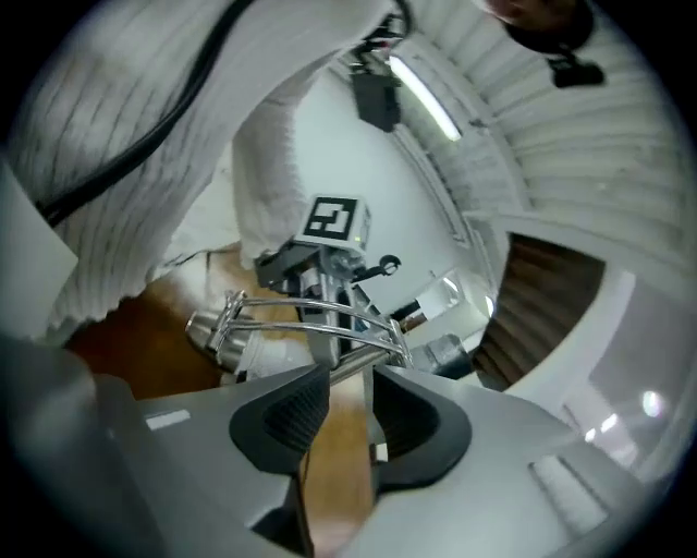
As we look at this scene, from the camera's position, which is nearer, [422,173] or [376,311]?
[422,173]

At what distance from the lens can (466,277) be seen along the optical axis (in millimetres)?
3111

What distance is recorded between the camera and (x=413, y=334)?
3.429m

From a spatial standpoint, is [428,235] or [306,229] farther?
[428,235]

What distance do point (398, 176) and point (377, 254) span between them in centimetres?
141.2

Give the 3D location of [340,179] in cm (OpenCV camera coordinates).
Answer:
(-14.7, -166.8, 240.8)

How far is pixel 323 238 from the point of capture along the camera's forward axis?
5.92 inches

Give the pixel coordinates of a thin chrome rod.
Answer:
[358,364]

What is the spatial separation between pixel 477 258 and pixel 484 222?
748 millimetres

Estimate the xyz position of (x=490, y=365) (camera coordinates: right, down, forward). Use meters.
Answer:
(2.143, 1.269, 1.876)

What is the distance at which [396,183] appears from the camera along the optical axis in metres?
2.470

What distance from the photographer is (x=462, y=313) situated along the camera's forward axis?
9.868ft

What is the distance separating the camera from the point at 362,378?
0.515m

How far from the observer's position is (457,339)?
5.935 feet

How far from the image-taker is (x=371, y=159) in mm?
2302

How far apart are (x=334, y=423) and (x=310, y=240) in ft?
1.267

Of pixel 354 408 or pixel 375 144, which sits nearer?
pixel 354 408

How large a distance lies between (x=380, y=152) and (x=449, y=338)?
2999mm
